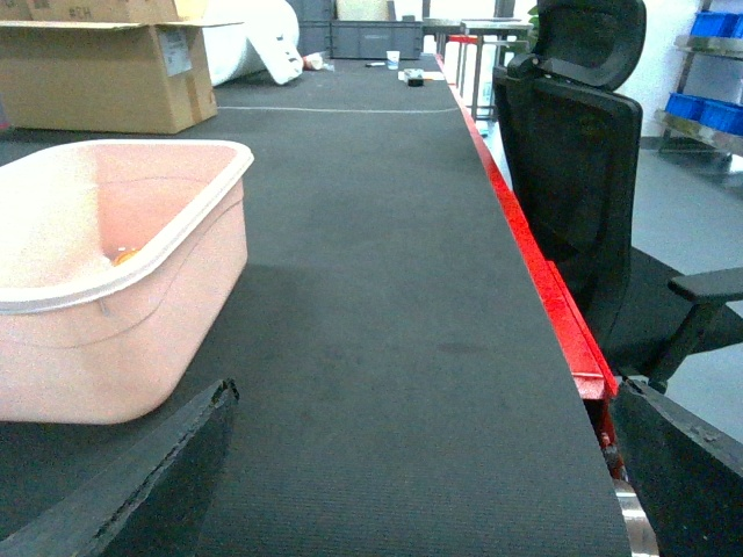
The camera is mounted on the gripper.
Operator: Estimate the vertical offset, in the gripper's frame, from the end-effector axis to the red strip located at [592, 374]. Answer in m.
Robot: 0.213 m down
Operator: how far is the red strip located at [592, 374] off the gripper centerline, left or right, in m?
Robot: 0.186 m right
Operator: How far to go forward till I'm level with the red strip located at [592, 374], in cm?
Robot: 25.8 cm
